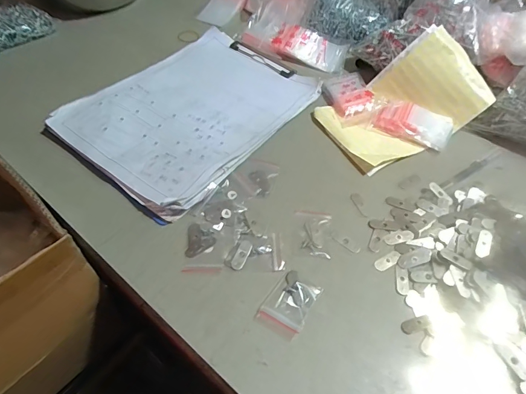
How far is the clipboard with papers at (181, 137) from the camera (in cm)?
50.0
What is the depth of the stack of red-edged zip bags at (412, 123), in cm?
50.7
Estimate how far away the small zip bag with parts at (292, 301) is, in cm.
34.8
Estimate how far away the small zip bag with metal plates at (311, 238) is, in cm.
40.0
